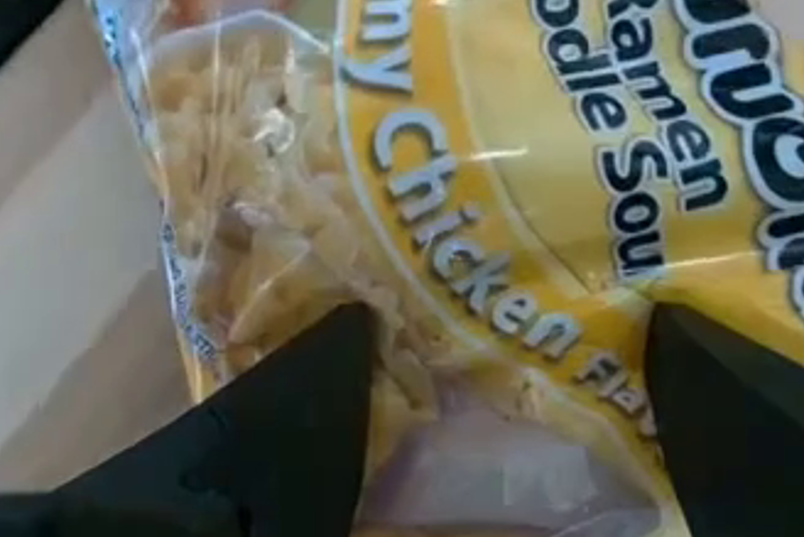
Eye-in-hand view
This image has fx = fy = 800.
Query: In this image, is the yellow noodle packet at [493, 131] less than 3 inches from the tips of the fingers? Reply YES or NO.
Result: YES
